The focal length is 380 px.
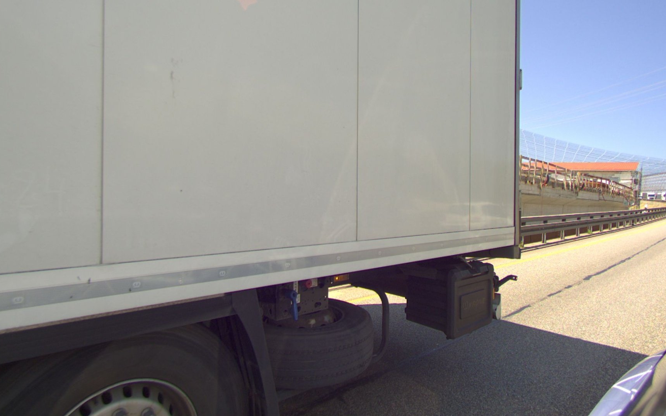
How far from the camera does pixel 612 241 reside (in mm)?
14093

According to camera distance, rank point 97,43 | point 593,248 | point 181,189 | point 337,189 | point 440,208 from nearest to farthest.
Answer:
1. point 97,43
2. point 181,189
3. point 337,189
4. point 440,208
5. point 593,248

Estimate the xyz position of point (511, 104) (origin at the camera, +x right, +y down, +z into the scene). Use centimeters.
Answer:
(152, -85, 331)

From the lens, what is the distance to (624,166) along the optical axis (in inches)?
2915

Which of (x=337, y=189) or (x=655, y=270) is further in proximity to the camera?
(x=655, y=270)

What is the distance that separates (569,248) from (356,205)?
12.4m

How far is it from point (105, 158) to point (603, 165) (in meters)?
93.5

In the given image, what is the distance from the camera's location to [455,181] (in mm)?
2747

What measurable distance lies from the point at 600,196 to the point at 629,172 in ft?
138

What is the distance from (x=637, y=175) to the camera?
2912 inches

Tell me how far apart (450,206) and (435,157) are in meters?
0.37

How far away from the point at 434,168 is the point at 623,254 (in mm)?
11172

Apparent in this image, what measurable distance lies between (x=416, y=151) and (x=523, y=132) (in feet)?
5.04

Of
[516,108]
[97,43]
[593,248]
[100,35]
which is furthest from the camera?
[593,248]

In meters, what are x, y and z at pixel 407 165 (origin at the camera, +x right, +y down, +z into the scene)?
(0.46, -0.26, 2.38)

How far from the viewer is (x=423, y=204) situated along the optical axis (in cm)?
250

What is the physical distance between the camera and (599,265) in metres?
9.01

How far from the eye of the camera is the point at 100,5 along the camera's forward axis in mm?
1109

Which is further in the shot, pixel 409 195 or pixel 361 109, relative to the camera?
pixel 409 195

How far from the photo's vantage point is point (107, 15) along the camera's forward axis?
44.4 inches

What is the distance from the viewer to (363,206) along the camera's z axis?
2.11 metres

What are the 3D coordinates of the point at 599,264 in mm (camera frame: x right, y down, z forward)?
(6237, 1262, 9275)

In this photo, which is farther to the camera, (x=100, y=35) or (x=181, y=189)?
(x=181, y=189)
